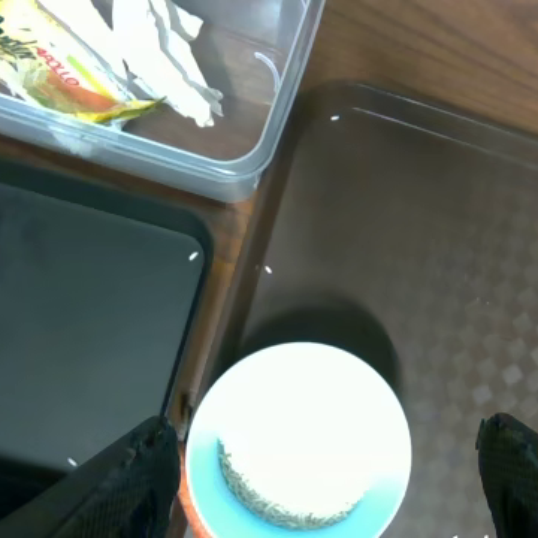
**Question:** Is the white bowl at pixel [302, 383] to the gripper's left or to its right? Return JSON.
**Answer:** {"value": "left"}

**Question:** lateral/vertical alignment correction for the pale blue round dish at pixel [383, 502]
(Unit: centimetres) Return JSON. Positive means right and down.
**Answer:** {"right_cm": 3.3, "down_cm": 16.6}

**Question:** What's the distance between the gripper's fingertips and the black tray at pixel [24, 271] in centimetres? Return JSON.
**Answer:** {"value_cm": 27.4}

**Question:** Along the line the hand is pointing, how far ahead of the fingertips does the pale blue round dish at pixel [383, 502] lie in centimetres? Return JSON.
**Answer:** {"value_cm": 11.7}

